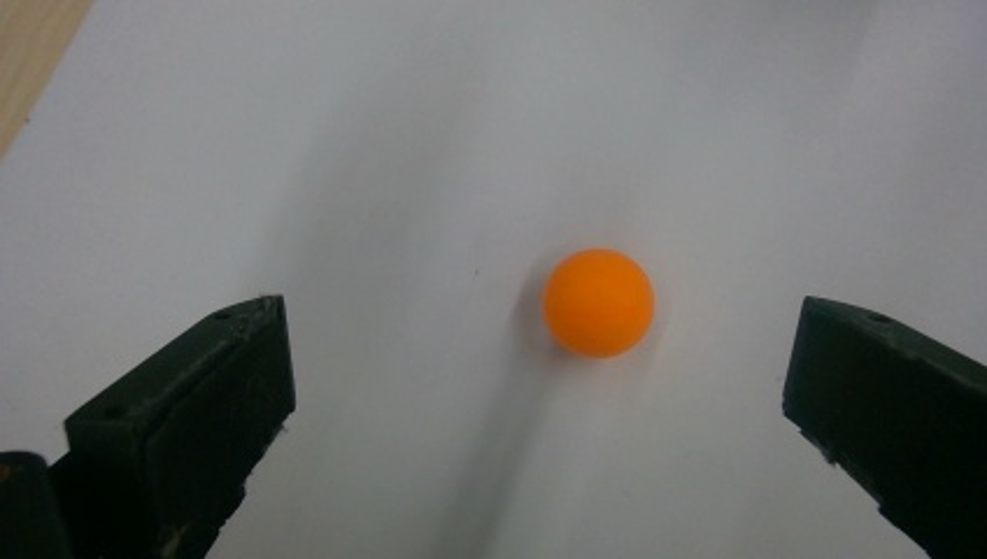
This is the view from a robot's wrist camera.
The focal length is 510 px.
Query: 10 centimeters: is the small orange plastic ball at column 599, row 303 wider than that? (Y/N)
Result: N
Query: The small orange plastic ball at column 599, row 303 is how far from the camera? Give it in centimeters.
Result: That's 18 centimeters.
